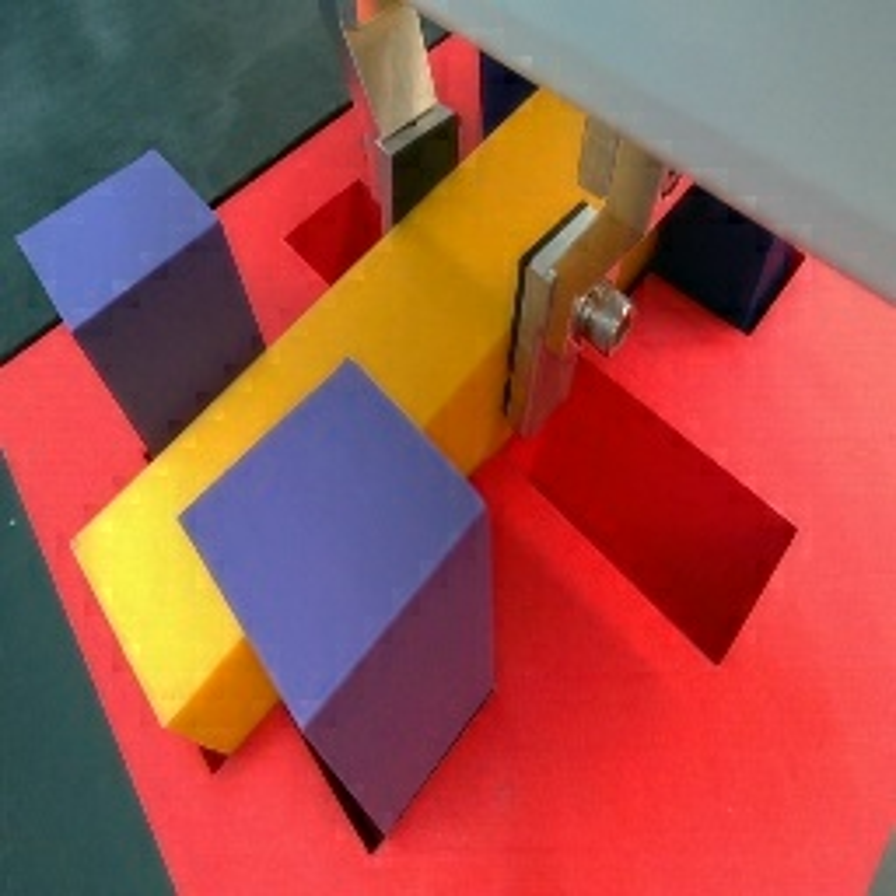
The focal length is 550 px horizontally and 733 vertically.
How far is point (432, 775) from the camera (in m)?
0.107
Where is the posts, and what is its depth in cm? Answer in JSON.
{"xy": [351, 561], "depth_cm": 6.9}
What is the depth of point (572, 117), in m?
0.149
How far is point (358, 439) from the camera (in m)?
0.078
